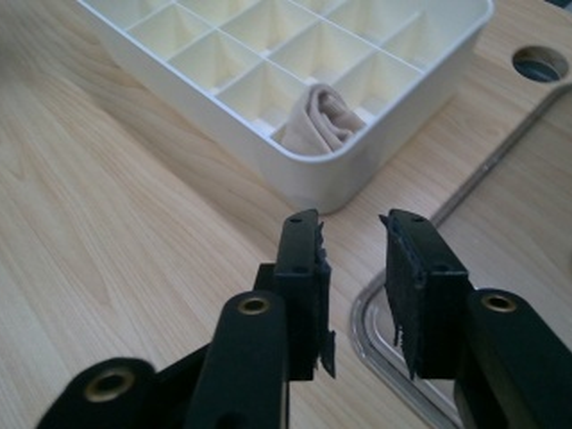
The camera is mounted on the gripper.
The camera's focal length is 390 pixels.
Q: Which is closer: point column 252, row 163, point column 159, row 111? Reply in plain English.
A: Point column 252, row 163, it seems.
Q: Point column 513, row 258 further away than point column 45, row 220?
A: no
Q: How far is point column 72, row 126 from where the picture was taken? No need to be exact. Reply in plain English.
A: The camera is 35 centimetres from point column 72, row 126.
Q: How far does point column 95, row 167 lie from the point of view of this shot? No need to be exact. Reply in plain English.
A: Maybe 33 centimetres.
